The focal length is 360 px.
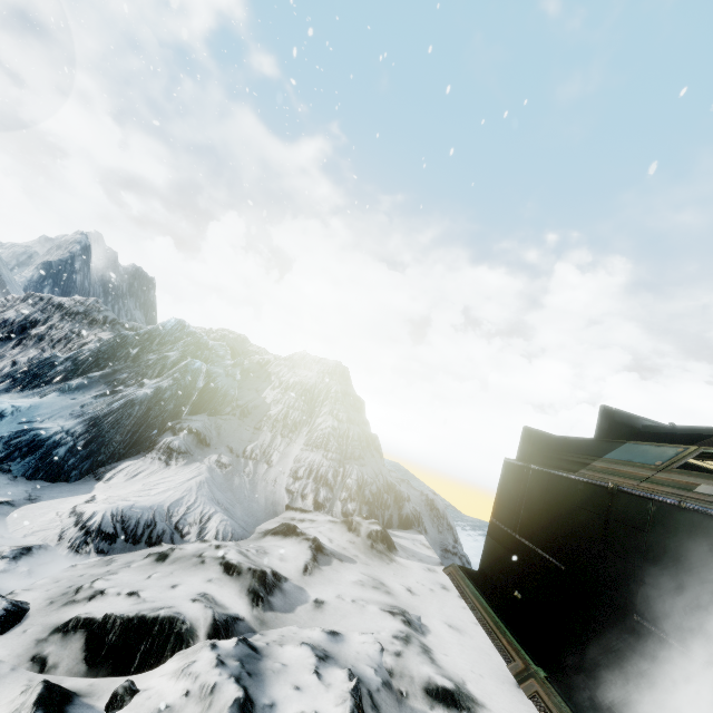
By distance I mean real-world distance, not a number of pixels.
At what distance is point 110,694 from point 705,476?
7123mm

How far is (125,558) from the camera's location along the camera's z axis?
233 inches

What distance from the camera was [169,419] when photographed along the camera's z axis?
10.7 m

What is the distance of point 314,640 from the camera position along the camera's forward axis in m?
4.38

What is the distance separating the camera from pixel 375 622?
16.7 feet

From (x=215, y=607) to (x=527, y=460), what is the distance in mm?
7015

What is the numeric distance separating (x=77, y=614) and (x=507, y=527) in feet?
24.4

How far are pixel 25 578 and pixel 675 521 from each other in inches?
342

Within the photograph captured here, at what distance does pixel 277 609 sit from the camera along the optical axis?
4918 millimetres

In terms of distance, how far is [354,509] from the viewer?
1028cm

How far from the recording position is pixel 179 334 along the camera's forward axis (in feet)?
47.0

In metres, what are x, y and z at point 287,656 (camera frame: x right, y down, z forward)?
(-0.73, 3.20, 3.80)

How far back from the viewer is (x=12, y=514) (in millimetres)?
6520

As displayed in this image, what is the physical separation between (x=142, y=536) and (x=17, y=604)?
2.36 meters

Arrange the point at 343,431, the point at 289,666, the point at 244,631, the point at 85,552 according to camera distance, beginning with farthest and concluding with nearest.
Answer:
the point at 343,431 > the point at 85,552 > the point at 244,631 > the point at 289,666

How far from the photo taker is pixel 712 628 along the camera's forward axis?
3.52m

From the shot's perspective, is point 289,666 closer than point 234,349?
Yes

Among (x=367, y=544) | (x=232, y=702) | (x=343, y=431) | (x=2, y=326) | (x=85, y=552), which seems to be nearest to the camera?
(x=232, y=702)

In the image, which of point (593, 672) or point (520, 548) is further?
point (520, 548)

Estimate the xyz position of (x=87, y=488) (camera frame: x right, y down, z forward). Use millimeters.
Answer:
(-6049, 2968, 8016)

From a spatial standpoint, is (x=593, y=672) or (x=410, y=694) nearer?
(x=410, y=694)

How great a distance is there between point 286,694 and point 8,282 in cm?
5249

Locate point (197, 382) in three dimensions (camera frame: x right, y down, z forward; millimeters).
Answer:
(-5333, 880, 11977)
